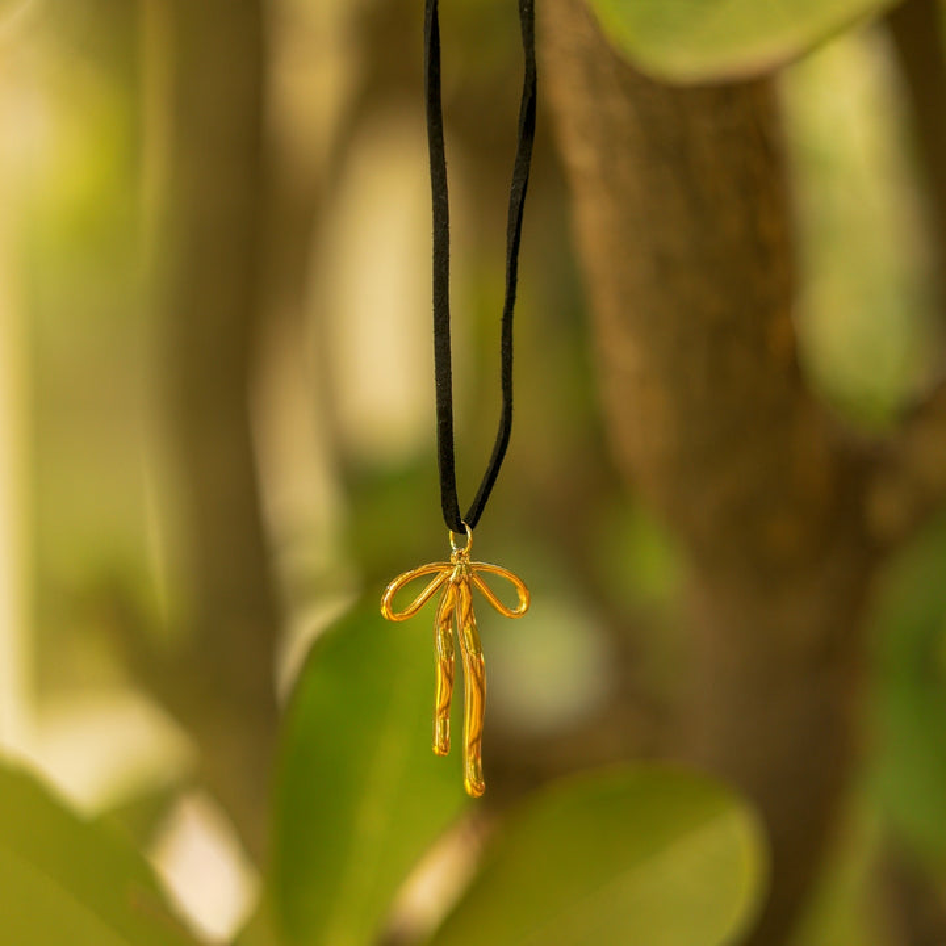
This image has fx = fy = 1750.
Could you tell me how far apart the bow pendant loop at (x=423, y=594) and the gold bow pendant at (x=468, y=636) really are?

1.3 cm

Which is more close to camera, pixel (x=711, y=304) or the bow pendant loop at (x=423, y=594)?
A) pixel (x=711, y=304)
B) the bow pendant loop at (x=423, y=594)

B

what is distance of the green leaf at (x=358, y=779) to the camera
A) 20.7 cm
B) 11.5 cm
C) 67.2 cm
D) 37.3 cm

D

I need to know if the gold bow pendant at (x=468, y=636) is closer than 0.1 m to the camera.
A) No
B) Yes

A

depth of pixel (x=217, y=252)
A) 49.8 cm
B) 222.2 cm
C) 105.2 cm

A

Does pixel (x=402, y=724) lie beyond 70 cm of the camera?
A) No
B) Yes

A

